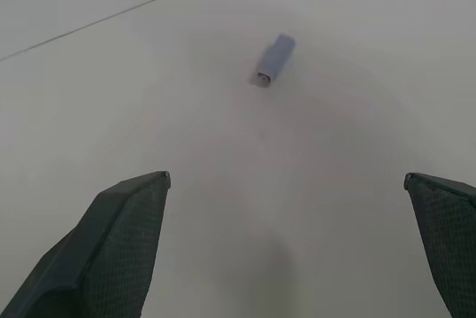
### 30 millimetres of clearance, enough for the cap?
yes

